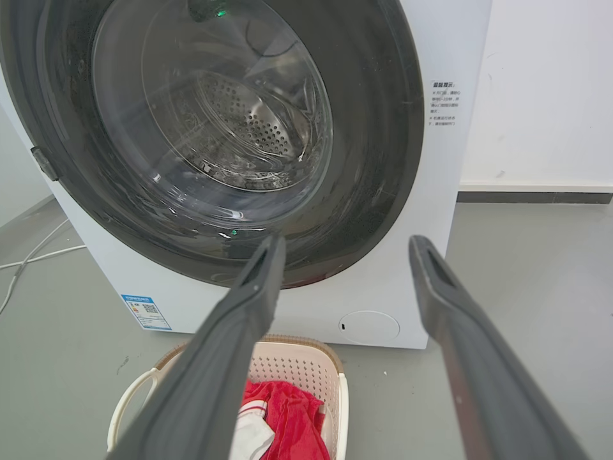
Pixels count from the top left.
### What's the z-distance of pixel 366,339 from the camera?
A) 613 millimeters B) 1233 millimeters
A

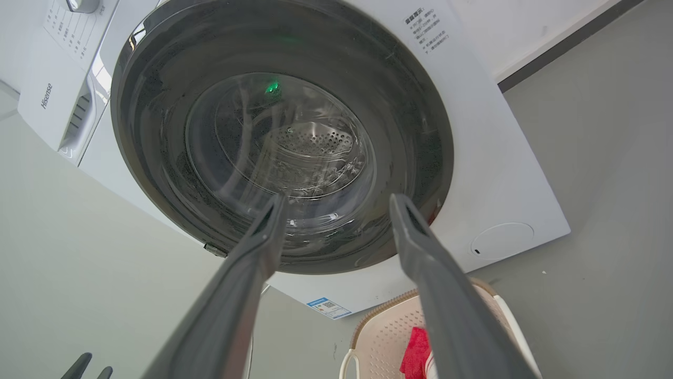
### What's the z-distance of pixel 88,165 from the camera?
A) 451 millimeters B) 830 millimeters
A

